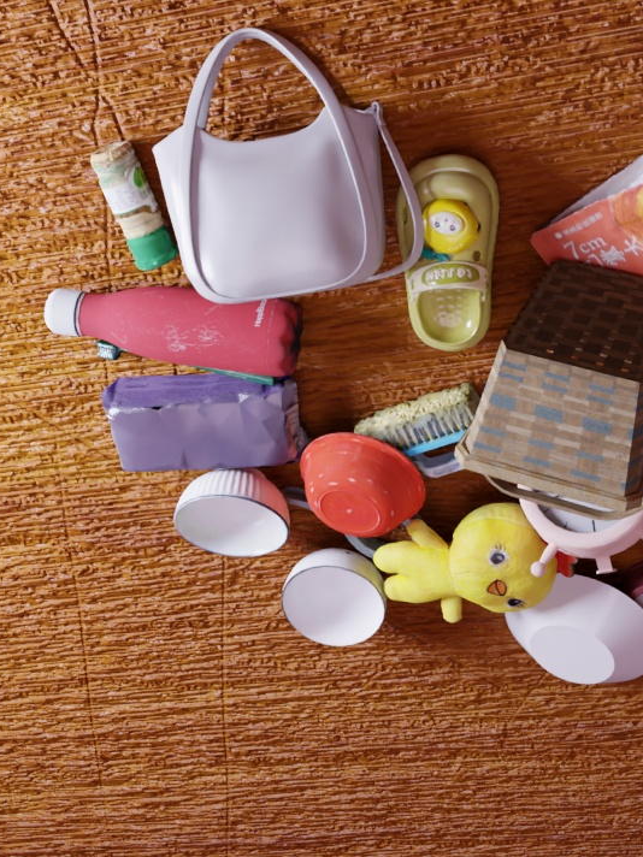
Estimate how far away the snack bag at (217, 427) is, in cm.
110.5
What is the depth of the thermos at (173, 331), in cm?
103.7
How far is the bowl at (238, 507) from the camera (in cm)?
114.3
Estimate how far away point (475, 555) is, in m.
1.092
